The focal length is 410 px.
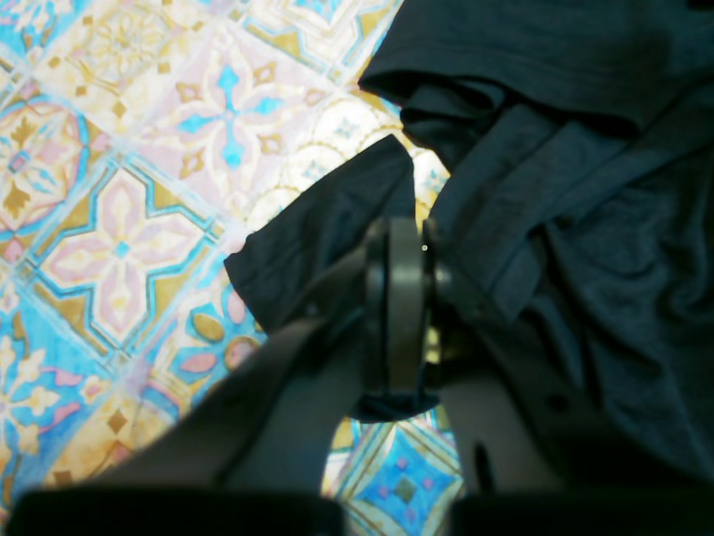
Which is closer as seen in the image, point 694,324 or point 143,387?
point 694,324

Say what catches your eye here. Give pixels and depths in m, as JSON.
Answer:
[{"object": "table", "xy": [108, 224], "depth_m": 0.227}]

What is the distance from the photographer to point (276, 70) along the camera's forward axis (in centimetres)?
23.0

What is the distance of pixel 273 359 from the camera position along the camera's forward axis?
0.074 metres

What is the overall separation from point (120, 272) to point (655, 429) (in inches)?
9.74

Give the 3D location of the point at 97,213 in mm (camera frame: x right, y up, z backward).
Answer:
(-136, 29, -230)

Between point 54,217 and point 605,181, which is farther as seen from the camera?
point 54,217

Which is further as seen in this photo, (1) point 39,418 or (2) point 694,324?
(1) point 39,418

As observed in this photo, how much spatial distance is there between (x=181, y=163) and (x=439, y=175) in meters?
0.137

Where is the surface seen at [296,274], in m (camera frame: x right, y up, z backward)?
(-0.027, -0.003, -0.188)

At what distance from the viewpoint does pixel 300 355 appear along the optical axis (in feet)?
0.245

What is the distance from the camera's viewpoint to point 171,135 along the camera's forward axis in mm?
234

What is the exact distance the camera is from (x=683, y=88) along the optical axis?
16.4 cm

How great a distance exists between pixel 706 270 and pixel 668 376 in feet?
0.153

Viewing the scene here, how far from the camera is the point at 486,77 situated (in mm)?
174

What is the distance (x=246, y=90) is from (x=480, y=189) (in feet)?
0.468

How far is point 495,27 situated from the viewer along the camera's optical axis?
0.190 meters

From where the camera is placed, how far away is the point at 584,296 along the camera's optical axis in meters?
0.150
